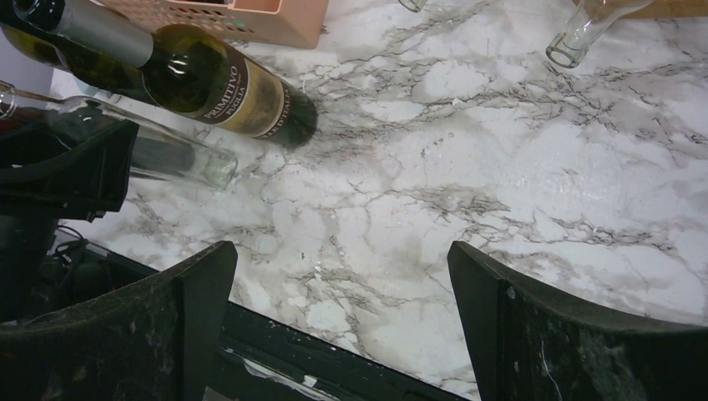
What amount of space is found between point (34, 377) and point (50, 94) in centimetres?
83.0

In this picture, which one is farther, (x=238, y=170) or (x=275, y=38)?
(x=238, y=170)

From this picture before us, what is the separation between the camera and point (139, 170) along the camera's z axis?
392mm

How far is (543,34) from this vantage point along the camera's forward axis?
0.369 meters

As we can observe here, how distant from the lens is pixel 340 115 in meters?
0.448

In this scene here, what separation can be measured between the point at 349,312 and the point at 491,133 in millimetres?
261

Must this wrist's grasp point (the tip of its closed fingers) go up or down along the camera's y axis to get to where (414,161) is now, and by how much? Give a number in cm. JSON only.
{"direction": "up", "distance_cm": 6.5}

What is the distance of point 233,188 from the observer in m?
0.503

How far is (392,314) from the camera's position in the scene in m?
0.415

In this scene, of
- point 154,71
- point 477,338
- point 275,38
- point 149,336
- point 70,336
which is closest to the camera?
point 70,336

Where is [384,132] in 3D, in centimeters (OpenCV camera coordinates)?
(3.4, -8.2, 42.6)

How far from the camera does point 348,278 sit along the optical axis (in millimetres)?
436

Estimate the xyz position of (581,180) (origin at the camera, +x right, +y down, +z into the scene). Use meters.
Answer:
(0.221, -0.022, 0.352)

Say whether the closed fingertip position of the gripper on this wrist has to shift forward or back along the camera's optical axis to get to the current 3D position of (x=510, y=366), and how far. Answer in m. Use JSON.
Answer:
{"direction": "back", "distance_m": 0.058}

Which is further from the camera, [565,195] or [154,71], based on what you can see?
[565,195]

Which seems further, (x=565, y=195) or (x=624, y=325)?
(x=565, y=195)

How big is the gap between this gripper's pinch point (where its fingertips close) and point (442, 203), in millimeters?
271

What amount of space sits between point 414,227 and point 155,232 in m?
0.400

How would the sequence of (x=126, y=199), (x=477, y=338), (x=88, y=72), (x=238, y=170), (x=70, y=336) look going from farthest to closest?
(x=126, y=199) > (x=238, y=170) > (x=88, y=72) > (x=477, y=338) > (x=70, y=336)

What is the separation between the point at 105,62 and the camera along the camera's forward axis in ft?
1.045

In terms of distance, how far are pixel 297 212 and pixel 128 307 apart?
38.6cm

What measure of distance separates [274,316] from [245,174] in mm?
194

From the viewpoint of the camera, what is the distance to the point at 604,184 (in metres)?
0.345

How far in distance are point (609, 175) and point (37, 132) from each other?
52.3 cm

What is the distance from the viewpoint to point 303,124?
0.426 m

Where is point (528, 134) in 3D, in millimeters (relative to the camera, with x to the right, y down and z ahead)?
(178, -70, 370)

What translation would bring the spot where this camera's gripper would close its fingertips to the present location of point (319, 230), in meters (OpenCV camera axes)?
(-0.040, 0.015, 0.304)
